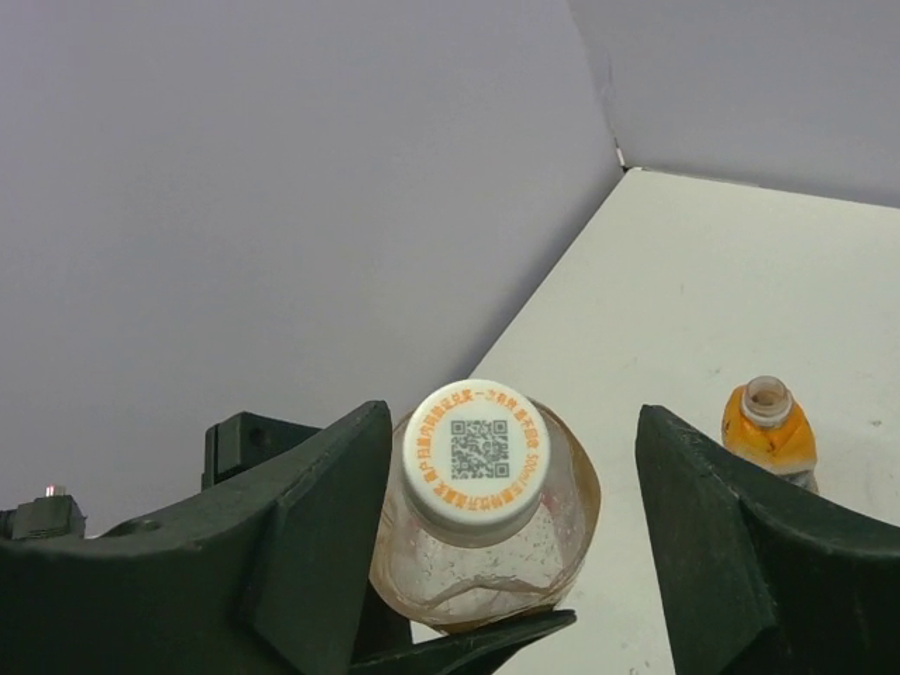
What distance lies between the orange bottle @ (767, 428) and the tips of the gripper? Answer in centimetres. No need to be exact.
31 cm
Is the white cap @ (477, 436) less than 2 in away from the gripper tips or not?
yes
